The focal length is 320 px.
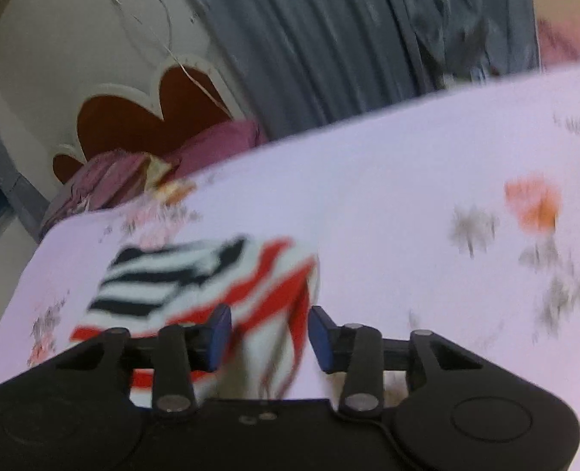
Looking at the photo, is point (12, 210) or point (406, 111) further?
point (12, 210)

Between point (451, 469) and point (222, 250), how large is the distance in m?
0.255

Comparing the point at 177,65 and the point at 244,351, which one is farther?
the point at 177,65

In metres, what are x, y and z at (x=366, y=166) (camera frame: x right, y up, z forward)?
(0.080, 0.072, 0.325)

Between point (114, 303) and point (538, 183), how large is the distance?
394 mm

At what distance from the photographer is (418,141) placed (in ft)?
1.036

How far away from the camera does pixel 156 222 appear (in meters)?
0.441

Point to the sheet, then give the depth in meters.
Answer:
(425, 185), 0.268 meters

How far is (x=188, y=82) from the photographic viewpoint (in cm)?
135.5

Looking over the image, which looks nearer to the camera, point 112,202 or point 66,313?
point 66,313

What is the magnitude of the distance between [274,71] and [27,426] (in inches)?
56.72

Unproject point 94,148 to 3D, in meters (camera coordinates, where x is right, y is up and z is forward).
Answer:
(-1.164, 0.528, 1.622)

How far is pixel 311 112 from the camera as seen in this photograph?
4.552ft

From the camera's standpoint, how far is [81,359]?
0.223 feet

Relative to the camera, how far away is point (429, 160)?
0.944ft

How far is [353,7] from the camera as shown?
3.386ft

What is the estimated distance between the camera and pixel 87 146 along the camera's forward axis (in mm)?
1610

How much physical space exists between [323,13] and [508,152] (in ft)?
3.809
